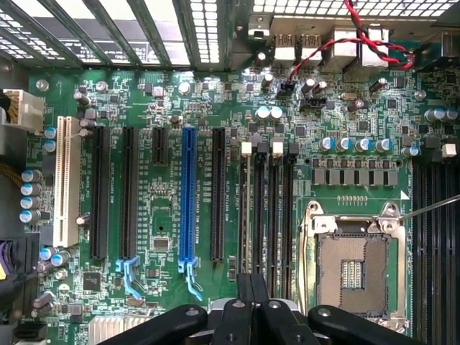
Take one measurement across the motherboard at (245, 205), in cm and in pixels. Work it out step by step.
Physical size ≈ 27.0 cm
Opposite edges: (24, 207), (410, 205)
Apparent size = √((410 - 24)² + (207 - 205)²) = 386 px
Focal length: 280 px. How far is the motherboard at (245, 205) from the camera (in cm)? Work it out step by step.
Depth = focal length × physical size / apparent size = 280 × 27.0 / 386 = 19.6 cm
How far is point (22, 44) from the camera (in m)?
0.168
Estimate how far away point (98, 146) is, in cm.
19.1
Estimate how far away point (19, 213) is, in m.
0.195
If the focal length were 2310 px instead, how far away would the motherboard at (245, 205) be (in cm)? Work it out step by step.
Depth = focal length × physical size / apparent size = 2310 × 27.0 / 386 = 161.6 cm
